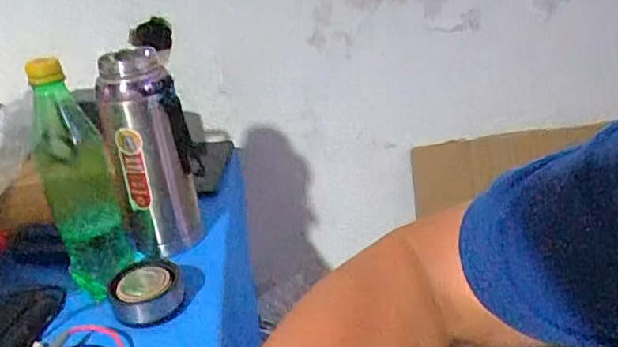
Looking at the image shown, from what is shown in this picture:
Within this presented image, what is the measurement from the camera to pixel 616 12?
1035 millimetres

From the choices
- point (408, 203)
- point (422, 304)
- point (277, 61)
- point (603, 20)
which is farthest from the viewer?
point (408, 203)

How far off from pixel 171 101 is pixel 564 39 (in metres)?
0.74

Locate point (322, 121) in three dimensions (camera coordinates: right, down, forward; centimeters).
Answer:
(2.3, -8.7, 96.4)

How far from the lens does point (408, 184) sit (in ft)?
4.04

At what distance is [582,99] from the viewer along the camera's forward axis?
1.13 m

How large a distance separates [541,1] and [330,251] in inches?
24.12

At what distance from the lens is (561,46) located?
3.350 feet

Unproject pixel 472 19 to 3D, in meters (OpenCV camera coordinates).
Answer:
(0.258, -0.245, 0.918)

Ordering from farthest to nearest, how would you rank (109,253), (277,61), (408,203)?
(408,203) > (277,61) > (109,253)

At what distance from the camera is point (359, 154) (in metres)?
1.08

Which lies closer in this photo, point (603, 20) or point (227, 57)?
point (227, 57)

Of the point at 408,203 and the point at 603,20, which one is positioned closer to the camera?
the point at 603,20

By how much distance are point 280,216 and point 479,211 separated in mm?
813

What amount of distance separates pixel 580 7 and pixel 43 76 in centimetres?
86.4

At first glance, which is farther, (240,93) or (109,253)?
(240,93)

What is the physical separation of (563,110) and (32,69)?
973mm

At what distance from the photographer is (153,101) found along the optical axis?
0.58 metres

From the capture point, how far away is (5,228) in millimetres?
648

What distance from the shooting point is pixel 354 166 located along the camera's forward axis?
1.10 m

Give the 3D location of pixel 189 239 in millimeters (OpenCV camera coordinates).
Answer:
(-131, 72, 635)

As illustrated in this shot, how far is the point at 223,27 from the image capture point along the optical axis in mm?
709

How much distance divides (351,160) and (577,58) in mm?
452
